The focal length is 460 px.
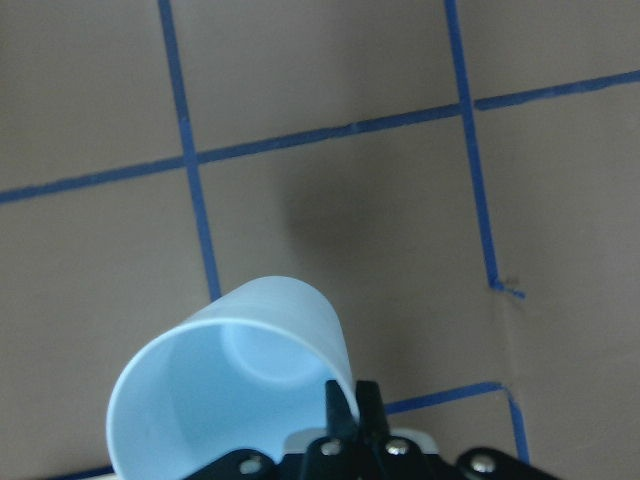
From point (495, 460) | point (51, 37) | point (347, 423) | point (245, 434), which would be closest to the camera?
point (495, 460)

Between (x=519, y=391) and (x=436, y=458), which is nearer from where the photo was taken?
(x=436, y=458)

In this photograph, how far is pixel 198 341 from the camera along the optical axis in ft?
0.66

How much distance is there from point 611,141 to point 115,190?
43.2cm

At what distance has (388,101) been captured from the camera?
1.307ft

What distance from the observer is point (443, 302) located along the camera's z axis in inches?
16.00

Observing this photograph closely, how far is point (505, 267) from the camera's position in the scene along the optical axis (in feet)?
1.34

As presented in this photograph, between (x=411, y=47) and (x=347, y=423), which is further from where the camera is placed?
(x=411, y=47)

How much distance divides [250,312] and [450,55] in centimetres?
33.6

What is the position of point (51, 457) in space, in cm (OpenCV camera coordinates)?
(-23.2, 18.4, 39.5)

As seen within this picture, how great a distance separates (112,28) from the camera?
1.263 feet

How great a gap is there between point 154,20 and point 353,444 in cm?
38.7

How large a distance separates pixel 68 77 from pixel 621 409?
22.12 inches

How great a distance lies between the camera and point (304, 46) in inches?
15.48

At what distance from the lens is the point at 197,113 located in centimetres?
39.1

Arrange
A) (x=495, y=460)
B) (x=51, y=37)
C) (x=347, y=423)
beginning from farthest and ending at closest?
(x=51, y=37), (x=347, y=423), (x=495, y=460)

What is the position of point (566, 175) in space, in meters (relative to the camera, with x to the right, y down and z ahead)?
(0.215, -0.058, 0.408)

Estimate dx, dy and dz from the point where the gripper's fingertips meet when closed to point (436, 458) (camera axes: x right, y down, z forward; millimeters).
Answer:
(17, -2, -42)

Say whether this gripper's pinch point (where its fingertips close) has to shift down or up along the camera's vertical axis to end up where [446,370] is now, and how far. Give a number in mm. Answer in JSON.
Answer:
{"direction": "down", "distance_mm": 56}

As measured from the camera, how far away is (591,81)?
1.332 ft

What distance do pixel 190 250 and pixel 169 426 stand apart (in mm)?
241

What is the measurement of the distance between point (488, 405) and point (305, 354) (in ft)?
0.87

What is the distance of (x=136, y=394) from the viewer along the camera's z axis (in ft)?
0.50

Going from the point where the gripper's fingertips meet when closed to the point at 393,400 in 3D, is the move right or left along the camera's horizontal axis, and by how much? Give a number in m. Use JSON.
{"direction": "right", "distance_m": 0.050}

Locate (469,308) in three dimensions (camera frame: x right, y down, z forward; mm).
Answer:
(129, 59, 408)

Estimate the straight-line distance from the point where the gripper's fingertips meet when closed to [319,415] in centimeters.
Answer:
4.6

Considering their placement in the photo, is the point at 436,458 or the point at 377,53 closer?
the point at 436,458
